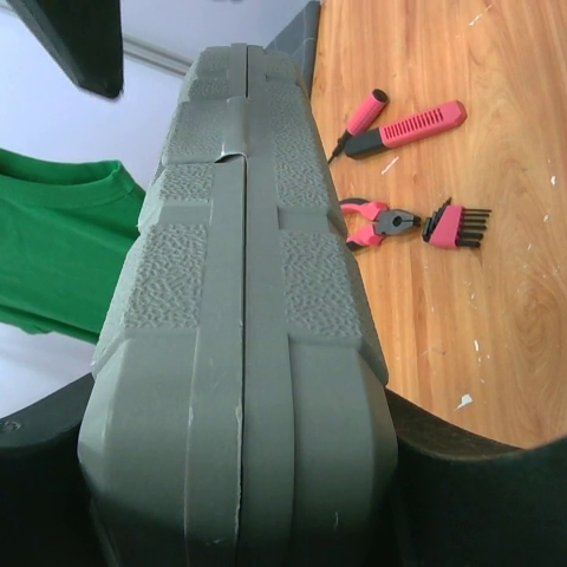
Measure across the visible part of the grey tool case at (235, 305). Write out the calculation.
Physical size ≈ 4.3 cm
Endpoints: (111, 306), (368, 304)
Size in pixels = √((368 - 111)² + (306 - 304)²) = 257 px
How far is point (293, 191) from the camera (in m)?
0.097
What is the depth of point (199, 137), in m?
0.115
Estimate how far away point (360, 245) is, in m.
0.482
